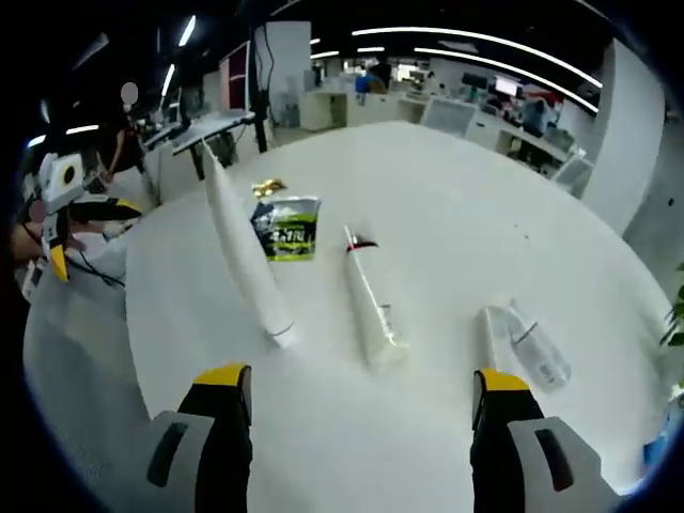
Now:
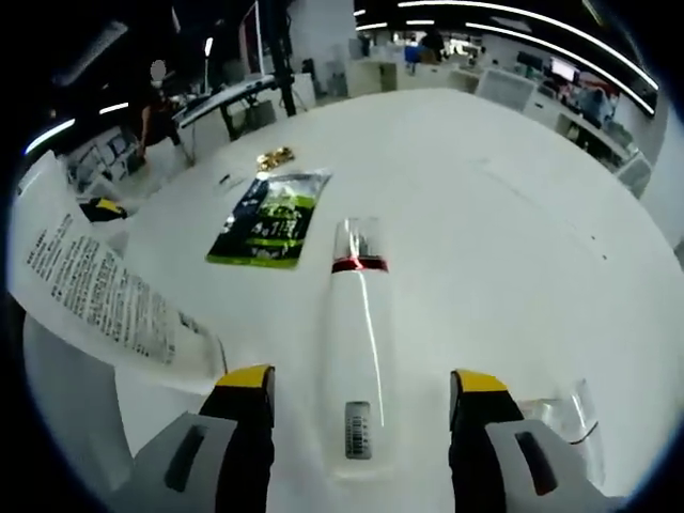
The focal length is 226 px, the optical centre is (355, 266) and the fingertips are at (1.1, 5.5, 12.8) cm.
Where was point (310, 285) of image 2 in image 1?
[327, 268]
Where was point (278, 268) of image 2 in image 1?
[299, 260]
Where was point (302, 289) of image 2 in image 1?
[321, 271]
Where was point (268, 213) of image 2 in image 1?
[280, 226]
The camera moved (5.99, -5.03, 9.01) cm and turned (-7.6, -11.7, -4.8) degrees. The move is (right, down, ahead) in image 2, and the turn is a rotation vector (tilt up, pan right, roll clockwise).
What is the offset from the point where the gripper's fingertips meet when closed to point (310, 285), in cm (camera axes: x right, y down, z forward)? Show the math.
In image 1: (327, 268)
Lens distortion: small
With the camera's turn undone = (327, 268) rotated by (7.6, 11.7, 4.8) degrees = (375, 237)
Disparity in x = 375 − 310 = 65 px
Pixels from centre = 375 − 355 = 20 px
Depth = (focal length × move right − pixels from centre × move ahead) ÷ disparity = (226 × 5.99 − 20 × 9.01) ÷ 65 = (1353.74 − 180.2) ÷ 65 = 1173.54 ÷ 65 = 18.1 cm
Right of the camera = (x − centre x) × depth ÷ focal length = (310 − 355) × 18.1 ÷ 226 = -3.6 cm
Down from the camera = (y − centre y) × depth ÷ focal length = (285 − 266) × 18.1 ÷ 226 = 1.5 cm
From the fingertips = (right, down, depth) − fingertips = (-3.6, 1.5, 18.1) − (1.1, 5.5, 12.8) = (-4.7, -4.0, 5.3) cm
Between the fingers? no
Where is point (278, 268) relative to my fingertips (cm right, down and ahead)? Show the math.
In image 1: (299, 260)
Lens distortion: small
With the camera's turn undone = (299, 260) rotated by (7.6, 11.7, 4.8) degrees = (348, 228)
Disparity in x = 348 − 278 = 70 px
Pixels from centre = 348 − 355 = -7 px
Depth = (focal length × move right − pixels from centre × move ahead) ÷ disparity = (226 × 5.99 − (-7) × 9.01) ÷ 70 = (1353.74 − (-63.07)) ÷ 70 = 1416.81 ÷ 70 = 20.2 cm
Right of the camera ≈ -7.1 cm
Down from the camera ≈ 0.2 cm
From the fingertips = (right, down, depth) − fingertips = (-7.1, 0.2, 20.2) − (1.1, 5.5, 12.8) = (-8.2, -5.3, 7.4) cm
Between the fingers? no
